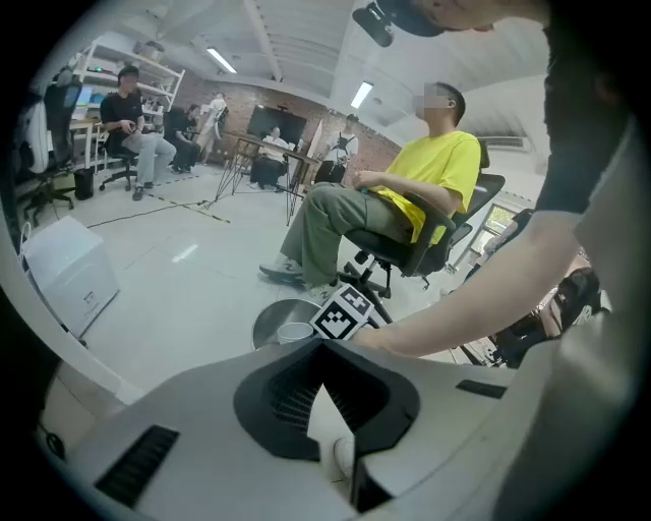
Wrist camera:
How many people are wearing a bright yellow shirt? One person is wearing a bright yellow shirt.
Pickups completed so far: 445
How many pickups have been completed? 445 pickups.
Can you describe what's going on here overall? Several people are sitting or standing around a bright room with a pale, shiny floor and a brick wall at the back. Nearby, someone in a yellow shirt sits on an office chair, while another person reaches an arm in close to the camera. A black and white square marker is visible near that hand.
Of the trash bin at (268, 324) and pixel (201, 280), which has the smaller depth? the trash bin at (268, 324)
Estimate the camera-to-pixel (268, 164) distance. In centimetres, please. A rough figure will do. roughly 256 cm
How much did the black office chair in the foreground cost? I can't tell what the chair cost from a photo.
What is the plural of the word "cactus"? The plural of "cactus" is "cacti" or "cactuses".
